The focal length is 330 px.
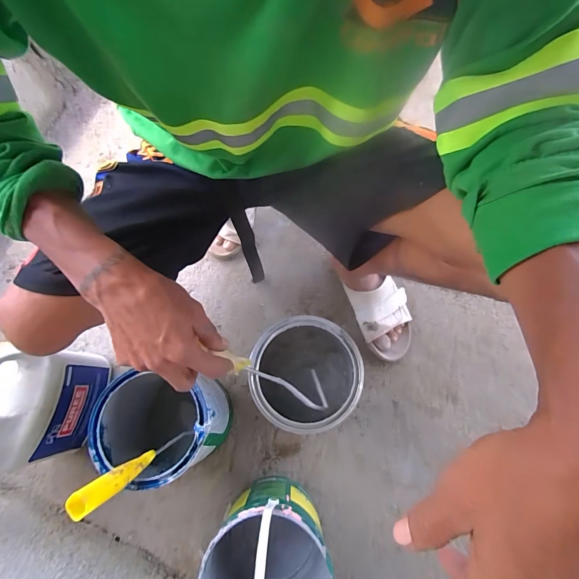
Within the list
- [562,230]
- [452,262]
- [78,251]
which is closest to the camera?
[562,230]

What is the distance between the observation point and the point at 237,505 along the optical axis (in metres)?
0.56

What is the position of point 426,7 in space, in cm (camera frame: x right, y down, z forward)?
(9.1, -18.6, 21.7)

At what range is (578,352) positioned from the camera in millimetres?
146

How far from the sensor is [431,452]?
0.63 metres

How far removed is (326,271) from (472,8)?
0.55 m

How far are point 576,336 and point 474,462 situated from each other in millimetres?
77

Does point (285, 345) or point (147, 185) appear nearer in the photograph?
point (147, 185)

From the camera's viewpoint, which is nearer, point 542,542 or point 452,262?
point 542,542

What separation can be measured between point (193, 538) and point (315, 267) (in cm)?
57.1

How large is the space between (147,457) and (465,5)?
0.57 meters

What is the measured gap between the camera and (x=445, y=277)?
0.37m

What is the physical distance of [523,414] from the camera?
632 millimetres

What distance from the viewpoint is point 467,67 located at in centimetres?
21.9

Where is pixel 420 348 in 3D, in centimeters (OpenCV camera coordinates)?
(27.4, 12.3, 68.6)

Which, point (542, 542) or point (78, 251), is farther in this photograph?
point (78, 251)

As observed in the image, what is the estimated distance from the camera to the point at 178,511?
0.60m

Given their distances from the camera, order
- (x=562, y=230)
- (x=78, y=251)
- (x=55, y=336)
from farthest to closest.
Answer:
(x=55, y=336) > (x=78, y=251) > (x=562, y=230)

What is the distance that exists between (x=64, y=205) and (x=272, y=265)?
1.606 ft

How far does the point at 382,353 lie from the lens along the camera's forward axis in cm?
66.5

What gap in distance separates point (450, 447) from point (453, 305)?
283 mm

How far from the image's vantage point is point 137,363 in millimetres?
292

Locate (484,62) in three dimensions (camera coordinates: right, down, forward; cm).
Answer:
(12.5, -14.6, 21.1)
